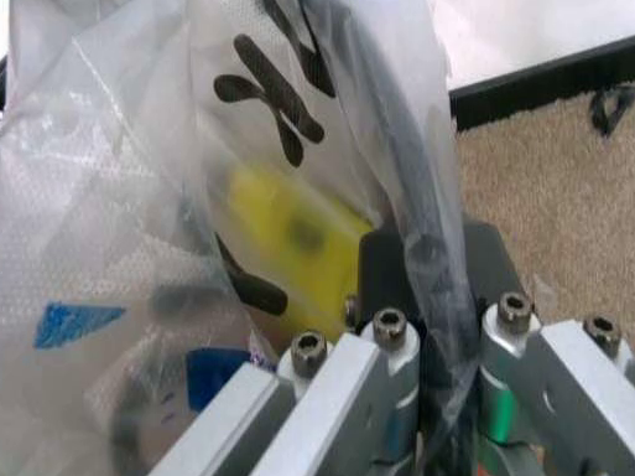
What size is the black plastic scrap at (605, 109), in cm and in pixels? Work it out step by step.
True size ≈ 6.4 cm
Opposite edges: (594, 125), (624, 85)
Apparent size = √((624 − 594)² + (125 − 85)²) = 50 px
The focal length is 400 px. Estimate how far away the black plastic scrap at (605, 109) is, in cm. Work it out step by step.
Depth = focal length × true size ÷ apparent size = 400 × 6.4 ÷ 50 = 51.2 cm
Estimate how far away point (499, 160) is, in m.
0.496
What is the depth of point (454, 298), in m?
0.098
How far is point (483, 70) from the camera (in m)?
0.480
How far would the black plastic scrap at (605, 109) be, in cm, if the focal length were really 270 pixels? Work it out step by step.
Depth = focal length × true size ÷ apparent size = 270 × 6.4 ÷ 50 = 34.6 cm
